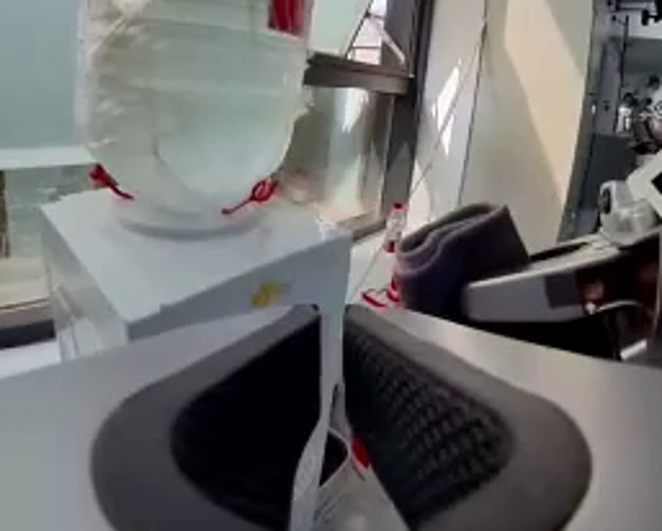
estimated depth of pixel (367, 338) - 10.8 centimeters
pixel (315, 243) z distance from camera - 45.5 centimeters
farthest of the bottle at (204, 32) and pixel (27, 259) - pixel (27, 259)
true distance the bottle at (204, 32) to pixel (191, 112) - 7.3 centimeters
closer to viewer pixel (11, 63) vs pixel (240, 122) - pixel (240, 122)
pixel (395, 436) distance to camera - 10.2 centimeters
pixel (191, 112) observed depth - 31.7 centimeters
